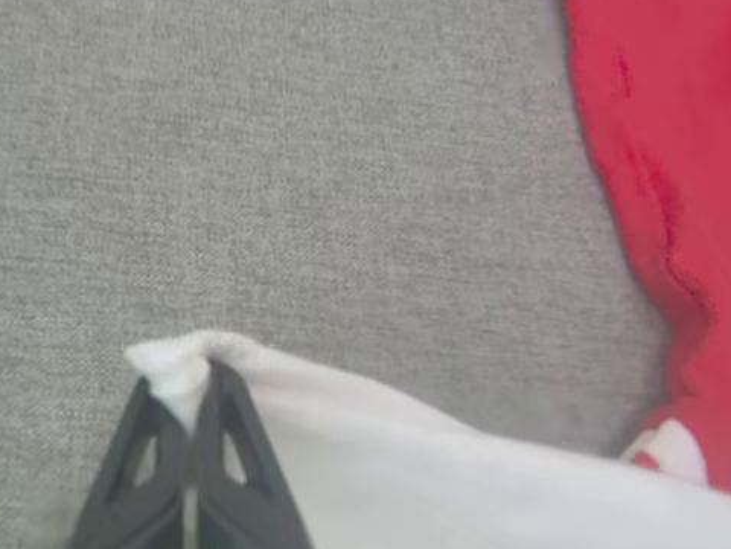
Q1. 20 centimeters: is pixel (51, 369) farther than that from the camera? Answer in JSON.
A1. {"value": false}

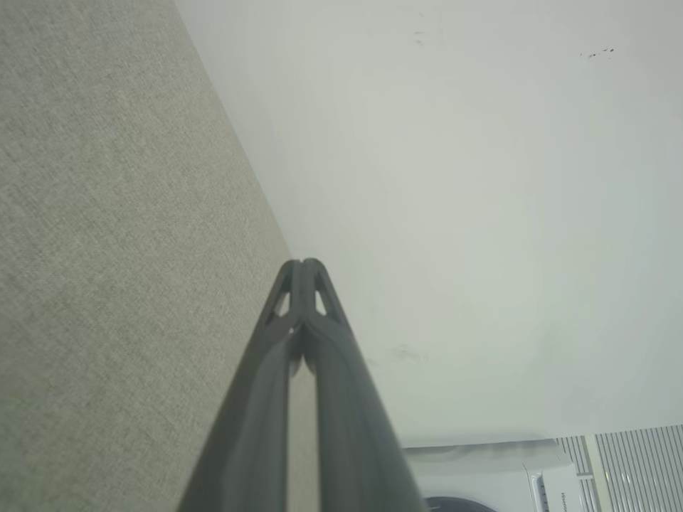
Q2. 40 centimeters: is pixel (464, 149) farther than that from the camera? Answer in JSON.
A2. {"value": true}

